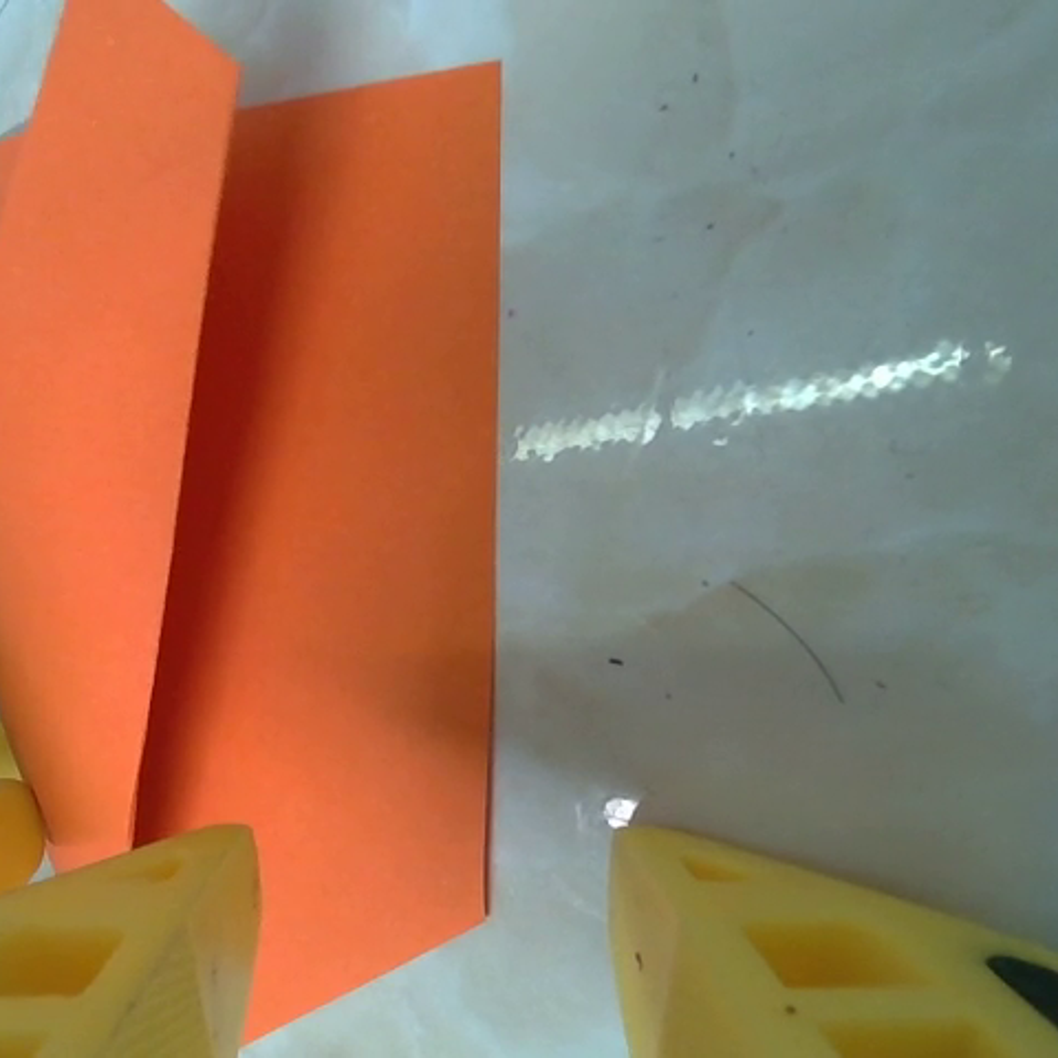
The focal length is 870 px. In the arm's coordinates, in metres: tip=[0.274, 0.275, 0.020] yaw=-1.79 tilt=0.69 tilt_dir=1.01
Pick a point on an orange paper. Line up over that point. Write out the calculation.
Orange paper: pixel (325, 677)
Going straight down, the gripper lands at: (497, 818)
Gap right in the picture ≈ -0.026 m
Gap up in the picture ≈ 0.012 m
Picture right, in the arm's axes = (cos(yaw), sin(yaw)) = (cos(-1.79), sin(-1.79)) = (-0.217, -0.976)
Picture up, in the arm's axes = (-sin(yaw), cos(yaw)) = (0.976, -0.217)
Move = gap right × picture right + gap up × picture up = -0.026 × (-0.217, -0.976) + 0.012 × (0.976, -0.217) = (0.017, 0.023) m
Target = tip + move = (0.274, 0.275) + (0.017, 0.023) = (0.291, 0.298) m
Length of the move = √(0.017² + 0.023²) = 0.029 m
Already lined up (within 0.02 m)? 0.029 ≥ 0.02, so no
